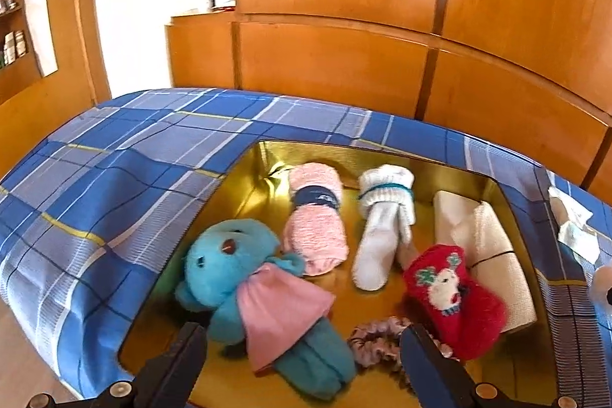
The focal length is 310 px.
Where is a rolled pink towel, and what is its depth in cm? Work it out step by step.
Position in the image: (315, 218)
Opposite edges: (287, 221), (340, 216)
Apparent size = √((340 − 287)² + (221 − 216)²) = 53 px
True size ≈ 4.4 cm
Depth = focal length × true size ÷ apparent size = 310 × 4.4 ÷ 53 = 25.7 cm
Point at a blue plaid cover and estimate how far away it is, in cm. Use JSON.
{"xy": [114, 173], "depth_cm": 34.6}
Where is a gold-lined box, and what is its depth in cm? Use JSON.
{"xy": [250, 404], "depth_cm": 18.4}
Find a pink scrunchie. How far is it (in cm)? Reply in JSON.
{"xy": [378, 339], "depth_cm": 19.8}
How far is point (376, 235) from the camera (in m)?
0.246
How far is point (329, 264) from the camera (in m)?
0.248
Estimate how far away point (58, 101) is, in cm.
112.9
